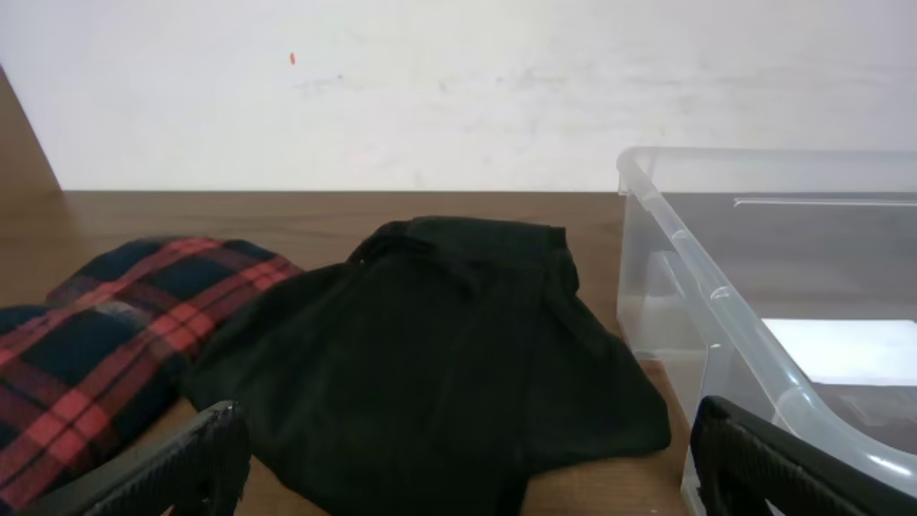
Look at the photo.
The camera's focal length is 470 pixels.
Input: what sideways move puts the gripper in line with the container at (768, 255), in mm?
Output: 251 millimeters to the right.
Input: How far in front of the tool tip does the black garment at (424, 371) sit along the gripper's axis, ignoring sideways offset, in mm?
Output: 147 millimeters.
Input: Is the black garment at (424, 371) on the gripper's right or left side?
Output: Left.
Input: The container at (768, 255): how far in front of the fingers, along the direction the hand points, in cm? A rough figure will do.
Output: 27 centimeters.
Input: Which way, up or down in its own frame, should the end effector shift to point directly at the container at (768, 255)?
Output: Down.
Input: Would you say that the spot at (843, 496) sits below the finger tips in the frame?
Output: Yes.
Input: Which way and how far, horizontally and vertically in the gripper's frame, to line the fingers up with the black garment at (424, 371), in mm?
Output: 21 millimeters to the left and 109 millimeters down.
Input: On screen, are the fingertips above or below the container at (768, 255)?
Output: Below.
